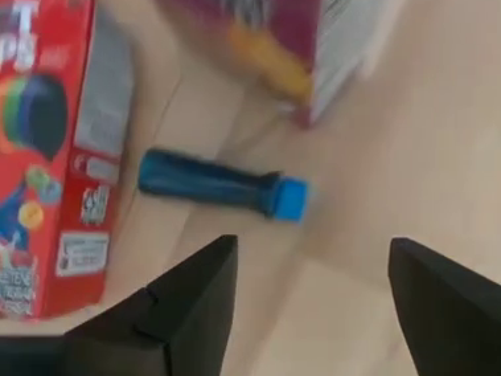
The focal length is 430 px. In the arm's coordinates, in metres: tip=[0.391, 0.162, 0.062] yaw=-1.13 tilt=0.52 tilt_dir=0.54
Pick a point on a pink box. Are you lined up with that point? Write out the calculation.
Pink box: pixel (274, 9)
Where the gripper would land: (317, 249)
Offset right in the image ~ -0.011 m
Offset up in the image ~ 0.058 m
Image right, in the arm's axes = (cos(yaw), sin(yaw)) = (cos(-1.13), sin(-1.13)) = (0.427, -0.904)
Image up, in the arm's axes = (-sin(yaw), cos(yaw)) = (0.904, 0.427)
Move = offset right * image right + offset up * image up = -0.011 * (0.427, -0.904) + 0.058 * (0.904, 0.427) = (0.048, 0.035) m
Target = tip + move = (0.391, 0.162) + (0.048, 0.035) = (0.439, 0.197) m
Length of the move = sqrt(0.048**2 + 0.035**2) = 0.059 m
Lined up (within 0.02 m)? 0.059 >= 0.02, so no
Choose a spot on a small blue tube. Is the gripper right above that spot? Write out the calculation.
Small blue tube: pixel (222, 186)
Where the gripper would land: (317, 249)
Offset right in the image ~ -0.038 m
Offset up in the image ~ 0.026 m
Image right, in the arm's axes = (cos(yaw), sin(yaw)) = (cos(-1.13), sin(-1.13)) = (0.427, -0.904)
Image up, in the arm's axes = (-sin(yaw), cos(yaw)) = (0.904, 0.427)
Move = offset right * image right + offset up * image up = -0.038 * (0.427, -0.904) + 0.026 * (0.904, 0.427) = (0.007, 0.045) m
Target = tip + move = (0.391, 0.162) + (0.007, 0.045) = (0.398, 0.207) m
Length of the move = sqrt(0.007**2 + 0.045**2) = 0.046 m
Lined up (within 0.02 m)? 0.046 >= 0.02, so no
